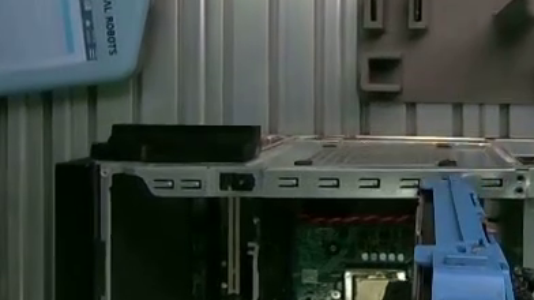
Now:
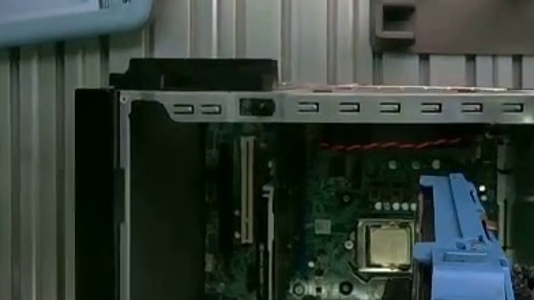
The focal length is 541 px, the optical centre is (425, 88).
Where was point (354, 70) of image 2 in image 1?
[342, 117]
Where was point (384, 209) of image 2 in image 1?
[371, 259]
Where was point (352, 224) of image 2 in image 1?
[338, 274]
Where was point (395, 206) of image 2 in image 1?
[382, 256]
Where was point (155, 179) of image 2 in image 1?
[139, 243]
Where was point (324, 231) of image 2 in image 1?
[311, 280]
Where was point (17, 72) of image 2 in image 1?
[5, 121]
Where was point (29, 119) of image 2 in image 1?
[17, 166]
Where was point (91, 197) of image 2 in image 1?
[72, 270]
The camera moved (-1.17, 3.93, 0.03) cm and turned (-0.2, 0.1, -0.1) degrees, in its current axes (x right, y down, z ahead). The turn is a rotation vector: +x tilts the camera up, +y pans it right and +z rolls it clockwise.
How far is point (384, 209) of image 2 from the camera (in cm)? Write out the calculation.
Match in image 1: (371, 259)
Lens distortion: small
Corrected for the turn = (371, 259) rotated by (0.2, -0.1, 0.1) degrees = (370, 257)
Disparity in y = 257 - 209 = 48 px
Pixels from centre = 257 - 88 = 169 px
Depth = (focal length * move down - pixels from centre * move ahead) / disparity = (541 * 3.93 - 169 * 0.03) / 48 = (2126.13 - 5.07) / 48 = 2121.06 / 48 = 44.2 cm
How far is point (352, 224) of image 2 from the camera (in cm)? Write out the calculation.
Match in image 1: (338, 274)
Lens distortion: small
Corrected for the turn = (338, 274) rotated by (0.2, -0.1, 0.1) degrees = (337, 272)
Disparity in y = 272 - 224 = 48 px
Pixels from centre = 272 - 88 = 184 px
Depth = (focal length * move down - pixels from centre * move ahead) / disparity = (541 * 3.93 - 184 * 0.03) / 48 = (2126.13 - 5.52) / 48 = 2120.61 / 48 = 44.2 cm
